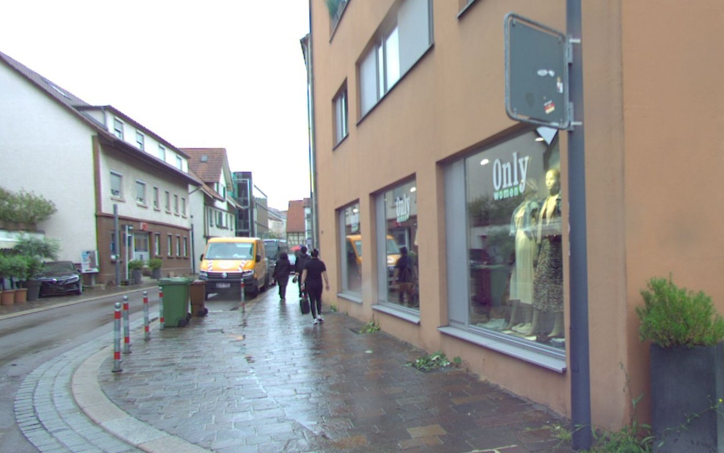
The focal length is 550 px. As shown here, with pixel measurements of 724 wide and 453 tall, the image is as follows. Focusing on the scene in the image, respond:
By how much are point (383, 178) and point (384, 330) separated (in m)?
2.75

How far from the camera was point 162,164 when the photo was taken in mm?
37832

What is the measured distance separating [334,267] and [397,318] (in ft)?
19.6

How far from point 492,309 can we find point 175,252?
34847 mm

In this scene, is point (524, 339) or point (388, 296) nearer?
point (524, 339)

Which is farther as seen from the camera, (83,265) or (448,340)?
(83,265)

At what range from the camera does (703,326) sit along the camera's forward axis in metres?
3.28

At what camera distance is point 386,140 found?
32.3 ft

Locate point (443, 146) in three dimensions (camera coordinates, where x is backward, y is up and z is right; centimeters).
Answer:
(-729, 102, 109)

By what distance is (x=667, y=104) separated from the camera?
388 cm

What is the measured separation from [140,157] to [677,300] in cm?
3125

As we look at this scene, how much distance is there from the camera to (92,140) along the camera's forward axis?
28.2 m

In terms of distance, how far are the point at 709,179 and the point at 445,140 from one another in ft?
11.9

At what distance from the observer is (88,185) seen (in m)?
28.0

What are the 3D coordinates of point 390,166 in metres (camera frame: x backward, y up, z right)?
(-9.75, 1.01, 0.51)

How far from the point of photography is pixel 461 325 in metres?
7.13

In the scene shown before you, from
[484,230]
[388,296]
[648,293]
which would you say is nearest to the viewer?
[648,293]

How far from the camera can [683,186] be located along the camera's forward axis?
3881 mm

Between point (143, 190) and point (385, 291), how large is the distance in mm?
27163

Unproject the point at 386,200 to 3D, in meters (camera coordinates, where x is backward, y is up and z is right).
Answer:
(-10.64, 0.47, 0.50)

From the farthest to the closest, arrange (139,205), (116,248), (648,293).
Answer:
(139,205)
(116,248)
(648,293)

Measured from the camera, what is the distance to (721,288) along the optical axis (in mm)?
3886

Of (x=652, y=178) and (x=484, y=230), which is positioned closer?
(x=652, y=178)
